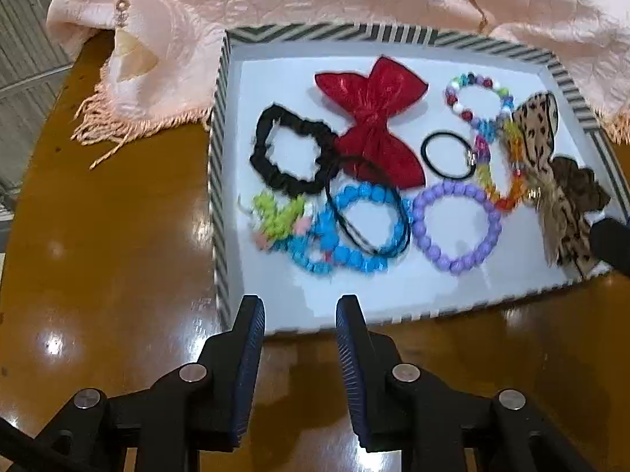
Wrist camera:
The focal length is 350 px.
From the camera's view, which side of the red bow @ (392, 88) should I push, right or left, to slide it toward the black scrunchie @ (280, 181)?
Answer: right
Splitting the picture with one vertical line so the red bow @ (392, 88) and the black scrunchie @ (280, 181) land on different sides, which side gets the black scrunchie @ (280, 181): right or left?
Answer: left
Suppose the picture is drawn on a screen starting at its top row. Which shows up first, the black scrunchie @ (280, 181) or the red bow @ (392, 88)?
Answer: the red bow
